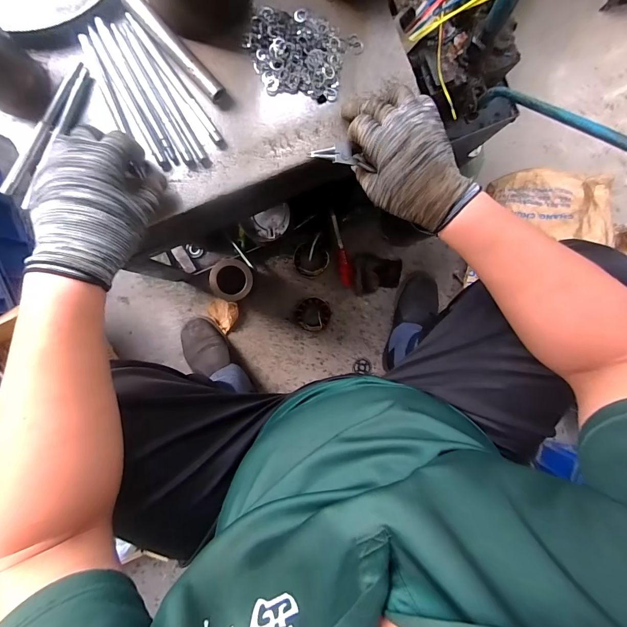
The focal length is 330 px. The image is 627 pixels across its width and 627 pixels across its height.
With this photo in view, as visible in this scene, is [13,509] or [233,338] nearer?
[13,509]

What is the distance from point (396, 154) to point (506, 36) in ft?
1.202

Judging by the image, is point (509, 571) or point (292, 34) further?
point (292, 34)

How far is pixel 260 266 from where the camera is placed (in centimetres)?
81.7

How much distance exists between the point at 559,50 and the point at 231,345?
1.151m

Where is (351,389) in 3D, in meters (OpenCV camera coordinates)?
(0.050, 0.099, 0.435)

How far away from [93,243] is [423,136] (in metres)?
0.330

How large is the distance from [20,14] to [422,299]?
80.5 centimetres

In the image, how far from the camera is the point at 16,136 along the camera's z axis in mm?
369

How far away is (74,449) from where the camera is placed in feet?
0.969

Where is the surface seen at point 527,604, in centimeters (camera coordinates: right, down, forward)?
(12.2, 16.6, 19.0)

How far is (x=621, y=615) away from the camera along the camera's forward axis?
0.566 feet

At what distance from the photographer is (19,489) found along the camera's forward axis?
26.9 cm

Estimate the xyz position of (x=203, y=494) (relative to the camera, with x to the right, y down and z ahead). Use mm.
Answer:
(-142, 233, 429)

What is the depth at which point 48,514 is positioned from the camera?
10.95 inches

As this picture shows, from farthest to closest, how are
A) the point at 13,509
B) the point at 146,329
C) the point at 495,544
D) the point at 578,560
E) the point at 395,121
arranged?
the point at 146,329
the point at 395,121
the point at 13,509
the point at 495,544
the point at 578,560

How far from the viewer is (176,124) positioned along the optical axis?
37.4 cm

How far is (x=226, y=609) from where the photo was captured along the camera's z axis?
0.236m

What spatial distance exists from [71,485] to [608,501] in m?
0.419

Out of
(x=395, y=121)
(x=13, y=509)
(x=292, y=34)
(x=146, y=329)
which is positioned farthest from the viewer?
(x=146, y=329)

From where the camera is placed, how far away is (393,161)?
0.342 m

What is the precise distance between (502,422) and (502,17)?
521 mm

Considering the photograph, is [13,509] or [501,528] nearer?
[501,528]
